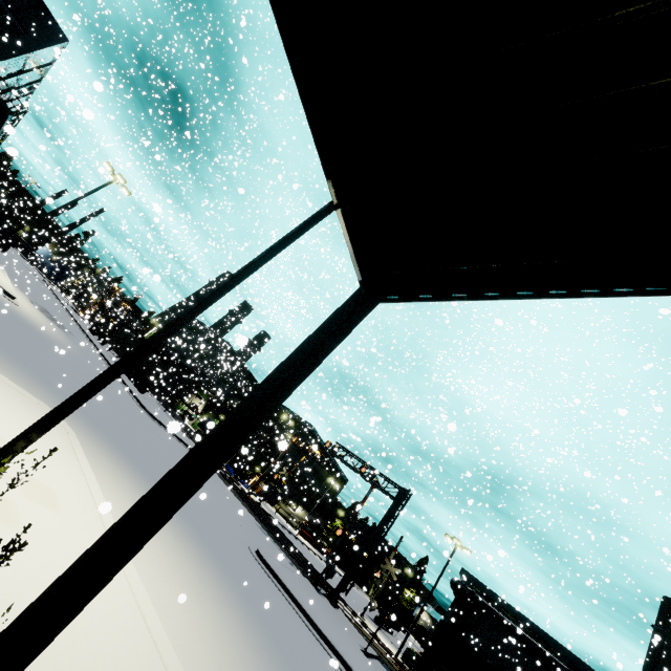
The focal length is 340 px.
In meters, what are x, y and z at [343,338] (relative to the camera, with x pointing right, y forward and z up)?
(0.10, 4.39, -0.03)

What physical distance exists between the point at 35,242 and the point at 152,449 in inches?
3567

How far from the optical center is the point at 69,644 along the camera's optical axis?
3627 mm

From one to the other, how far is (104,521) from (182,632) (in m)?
2.50

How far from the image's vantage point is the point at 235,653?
7.07m

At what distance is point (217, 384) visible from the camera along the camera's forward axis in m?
65.5

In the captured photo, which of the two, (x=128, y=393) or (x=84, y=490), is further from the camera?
(x=128, y=393)

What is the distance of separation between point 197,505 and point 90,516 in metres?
10.3

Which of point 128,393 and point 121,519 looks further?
point 128,393

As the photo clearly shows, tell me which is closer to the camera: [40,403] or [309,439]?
[40,403]

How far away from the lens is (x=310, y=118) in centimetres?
348

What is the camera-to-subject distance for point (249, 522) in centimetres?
2395

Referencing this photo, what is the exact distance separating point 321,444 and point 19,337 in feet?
185

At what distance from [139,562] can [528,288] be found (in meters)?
8.79

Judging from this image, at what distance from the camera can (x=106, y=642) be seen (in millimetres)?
4066

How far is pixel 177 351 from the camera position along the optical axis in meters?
68.1

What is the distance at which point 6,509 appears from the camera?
4.56 meters

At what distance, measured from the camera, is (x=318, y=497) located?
7338 centimetres

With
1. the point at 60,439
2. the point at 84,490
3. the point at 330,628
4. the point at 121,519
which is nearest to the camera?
the point at 121,519

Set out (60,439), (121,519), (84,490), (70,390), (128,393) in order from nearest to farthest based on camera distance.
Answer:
1. (121,519)
2. (84,490)
3. (60,439)
4. (70,390)
5. (128,393)

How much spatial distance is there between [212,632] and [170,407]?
52028 mm

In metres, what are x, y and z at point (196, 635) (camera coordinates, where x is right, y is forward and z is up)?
(-2.65, 6.41, -5.74)

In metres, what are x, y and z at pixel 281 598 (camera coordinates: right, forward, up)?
(-2.25, 14.00, -10.96)
